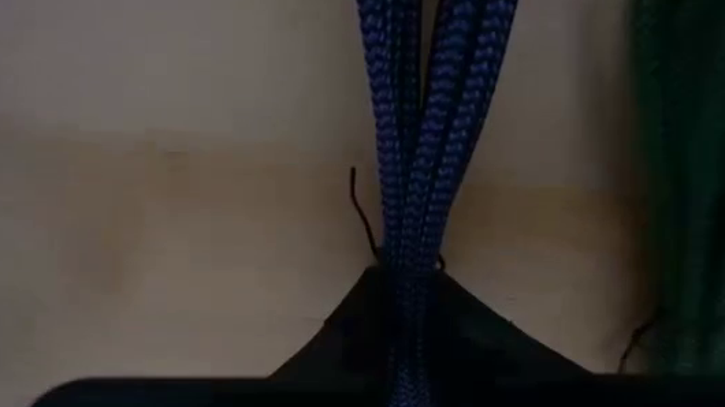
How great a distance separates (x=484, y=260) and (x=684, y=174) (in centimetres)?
4.5

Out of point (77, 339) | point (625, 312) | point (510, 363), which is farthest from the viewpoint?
point (77, 339)

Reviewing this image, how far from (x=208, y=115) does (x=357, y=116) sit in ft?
0.119

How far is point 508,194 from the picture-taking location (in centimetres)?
10.1

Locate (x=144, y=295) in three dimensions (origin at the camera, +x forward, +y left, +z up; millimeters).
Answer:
(131, 65, -28)

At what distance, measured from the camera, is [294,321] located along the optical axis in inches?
5.05

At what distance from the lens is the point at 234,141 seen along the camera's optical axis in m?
0.110

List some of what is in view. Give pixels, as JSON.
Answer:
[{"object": "purple cable", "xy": [408, 130]}]

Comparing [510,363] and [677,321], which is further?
[677,321]

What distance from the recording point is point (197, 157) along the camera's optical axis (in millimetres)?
112

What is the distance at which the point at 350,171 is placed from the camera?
109mm

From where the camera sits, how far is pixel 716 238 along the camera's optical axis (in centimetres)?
9.0

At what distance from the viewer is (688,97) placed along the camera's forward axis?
8.3 centimetres

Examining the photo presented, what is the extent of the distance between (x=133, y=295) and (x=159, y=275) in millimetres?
13

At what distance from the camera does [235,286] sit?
0.413ft

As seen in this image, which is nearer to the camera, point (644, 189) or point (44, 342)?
point (644, 189)

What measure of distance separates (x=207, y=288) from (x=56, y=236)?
0.150 ft

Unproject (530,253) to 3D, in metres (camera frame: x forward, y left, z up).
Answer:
(0.105, -0.040, -0.012)
